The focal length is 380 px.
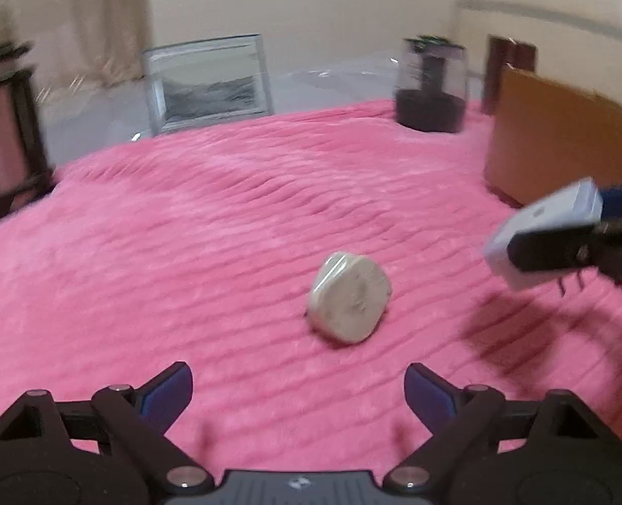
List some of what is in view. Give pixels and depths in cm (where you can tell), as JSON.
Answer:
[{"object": "cream-coloured plug", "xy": [350, 297], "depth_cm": 21.9}, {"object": "cardboard box", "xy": [579, 151], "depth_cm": 26.3}, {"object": "adapter", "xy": [544, 209]}]

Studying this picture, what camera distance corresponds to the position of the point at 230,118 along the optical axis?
0.633 meters

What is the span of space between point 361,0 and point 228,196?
4.044 ft

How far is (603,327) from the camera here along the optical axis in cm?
21.5

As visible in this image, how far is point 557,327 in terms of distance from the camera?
22.0cm

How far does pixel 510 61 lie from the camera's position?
619mm

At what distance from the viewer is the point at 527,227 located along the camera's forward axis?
0.152m

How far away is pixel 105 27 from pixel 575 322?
6.413 feet

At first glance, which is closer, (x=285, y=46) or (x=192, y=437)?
(x=192, y=437)

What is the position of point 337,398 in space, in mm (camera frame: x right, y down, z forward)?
(14, 76, 190)

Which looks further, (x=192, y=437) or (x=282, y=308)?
(x=282, y=308)

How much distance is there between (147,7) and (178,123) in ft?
2.185

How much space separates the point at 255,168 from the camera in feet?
1.311

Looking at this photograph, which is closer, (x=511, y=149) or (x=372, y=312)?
(x=372, y=312)

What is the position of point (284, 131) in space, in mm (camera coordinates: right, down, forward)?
(-36, -174, 525)

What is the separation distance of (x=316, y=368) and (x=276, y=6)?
1252 millimetres

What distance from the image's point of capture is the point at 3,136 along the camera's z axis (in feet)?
1.175

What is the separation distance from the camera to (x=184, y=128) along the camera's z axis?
60.5cm
